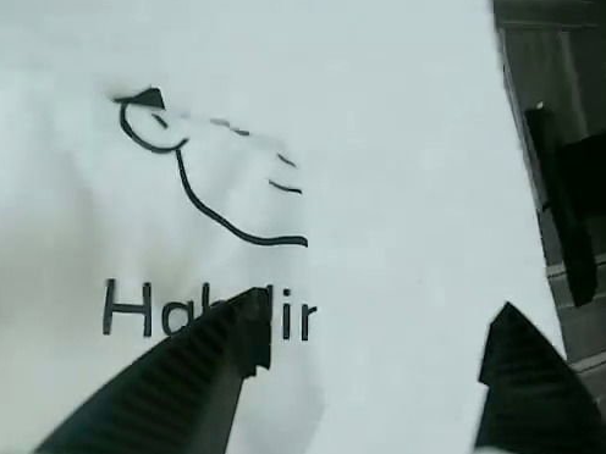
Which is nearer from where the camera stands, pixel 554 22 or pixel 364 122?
pixel 364 122

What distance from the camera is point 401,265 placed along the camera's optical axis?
0.31 meters

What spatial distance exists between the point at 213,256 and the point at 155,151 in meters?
0.06

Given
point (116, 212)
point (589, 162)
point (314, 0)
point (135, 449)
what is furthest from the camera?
point (589, 162)

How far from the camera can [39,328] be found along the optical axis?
238 millimetres

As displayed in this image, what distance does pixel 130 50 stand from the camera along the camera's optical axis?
262 millimetres

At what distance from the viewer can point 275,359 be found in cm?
27.4

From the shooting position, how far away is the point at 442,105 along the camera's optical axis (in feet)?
1.08

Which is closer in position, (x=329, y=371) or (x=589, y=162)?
(x=329, y=371)

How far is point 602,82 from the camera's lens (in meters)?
1.50

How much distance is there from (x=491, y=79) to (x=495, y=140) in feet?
0.13

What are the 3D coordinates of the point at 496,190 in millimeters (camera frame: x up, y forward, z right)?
(22, 338, 118)

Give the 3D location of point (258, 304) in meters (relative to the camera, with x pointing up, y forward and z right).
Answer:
(-0.018, 0.128, -0.010)

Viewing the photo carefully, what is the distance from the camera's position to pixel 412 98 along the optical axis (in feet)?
1.05

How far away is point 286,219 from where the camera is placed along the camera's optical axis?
28.5 cm

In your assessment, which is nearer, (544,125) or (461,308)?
(461,308)

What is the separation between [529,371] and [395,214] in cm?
21.2

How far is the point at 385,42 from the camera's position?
31.9 centimetres

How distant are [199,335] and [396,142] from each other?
0.23 metres

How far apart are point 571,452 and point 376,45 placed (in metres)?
0.27

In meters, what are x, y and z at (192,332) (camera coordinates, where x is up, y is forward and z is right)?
(-0.022, 0.113, -0.023)

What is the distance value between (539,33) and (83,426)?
1581mm

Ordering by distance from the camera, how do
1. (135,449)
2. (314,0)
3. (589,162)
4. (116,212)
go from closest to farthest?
(135,449), (116,212), (314,0), (589,162)
